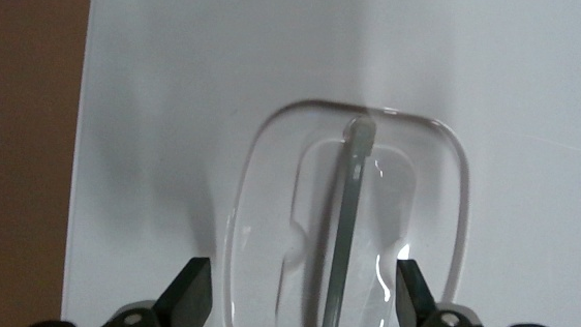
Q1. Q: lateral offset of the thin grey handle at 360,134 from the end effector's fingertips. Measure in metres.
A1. right: 0.024 m

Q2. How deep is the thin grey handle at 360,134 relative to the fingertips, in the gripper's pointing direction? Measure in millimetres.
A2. roughly 10 mm

